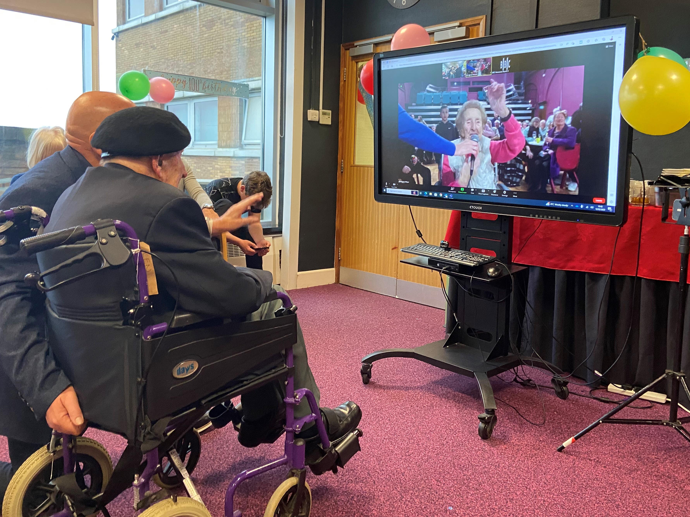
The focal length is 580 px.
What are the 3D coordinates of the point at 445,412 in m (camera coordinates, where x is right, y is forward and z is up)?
(0.44, 2.50, -0.67)

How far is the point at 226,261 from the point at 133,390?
35 centimetres

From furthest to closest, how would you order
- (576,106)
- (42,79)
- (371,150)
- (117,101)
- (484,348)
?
(371,150) > (42,79) > (484,348) > (576,106) > (117,101)

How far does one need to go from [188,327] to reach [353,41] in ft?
12.8

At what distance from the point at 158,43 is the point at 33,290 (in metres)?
3.28

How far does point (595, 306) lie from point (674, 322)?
345 millimetres

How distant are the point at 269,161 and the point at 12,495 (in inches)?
148

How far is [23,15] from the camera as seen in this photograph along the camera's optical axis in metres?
3.56

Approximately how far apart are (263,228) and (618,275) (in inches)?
117

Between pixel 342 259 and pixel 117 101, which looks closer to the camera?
pixel 117 101

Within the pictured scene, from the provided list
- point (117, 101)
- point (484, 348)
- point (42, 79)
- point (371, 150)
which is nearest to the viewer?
point (117, 101)

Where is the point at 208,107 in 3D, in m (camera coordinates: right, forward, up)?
(-1.08, 4.57, 1.19)

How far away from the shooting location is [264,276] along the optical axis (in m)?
1.56

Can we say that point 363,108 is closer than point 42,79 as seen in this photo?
No

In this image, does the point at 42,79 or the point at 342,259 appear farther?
the point at 342,259

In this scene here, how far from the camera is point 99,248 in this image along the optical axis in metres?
1.14

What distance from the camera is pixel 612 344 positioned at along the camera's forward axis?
2686 millimetres

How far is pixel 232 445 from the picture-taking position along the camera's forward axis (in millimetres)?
2185

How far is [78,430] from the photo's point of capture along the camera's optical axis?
1.31 m

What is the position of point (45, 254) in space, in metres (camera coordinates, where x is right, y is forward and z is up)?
(-0.68, 1.31, 0.01)

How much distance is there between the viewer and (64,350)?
52.2 inches

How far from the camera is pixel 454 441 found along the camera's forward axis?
7.36 ft

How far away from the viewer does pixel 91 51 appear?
3.83 m
